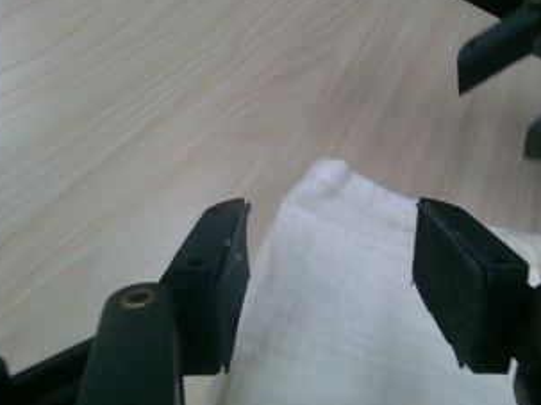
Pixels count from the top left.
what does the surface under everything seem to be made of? it looks like wood, or something with a wood-grain finish.
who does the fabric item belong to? i can't tell who owns it just from the photo.
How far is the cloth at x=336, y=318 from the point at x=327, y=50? roughly 196 mm
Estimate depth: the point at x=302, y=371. roughly 158 mm
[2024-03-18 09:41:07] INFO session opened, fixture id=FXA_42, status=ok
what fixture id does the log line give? FXA_42
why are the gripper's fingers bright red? they aren't red, the gripper's fingers are black.
